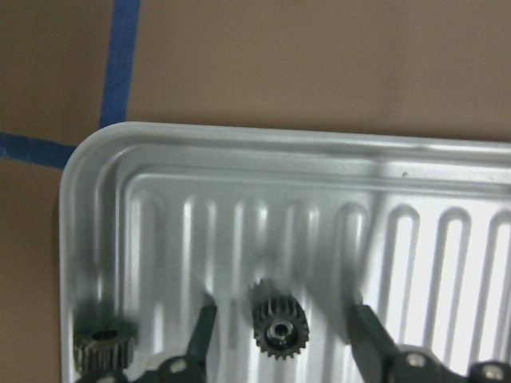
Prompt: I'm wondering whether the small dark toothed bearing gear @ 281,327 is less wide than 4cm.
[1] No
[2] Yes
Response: [2]

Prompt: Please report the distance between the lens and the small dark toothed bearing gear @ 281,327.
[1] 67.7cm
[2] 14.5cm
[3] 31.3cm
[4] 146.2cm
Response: [2]

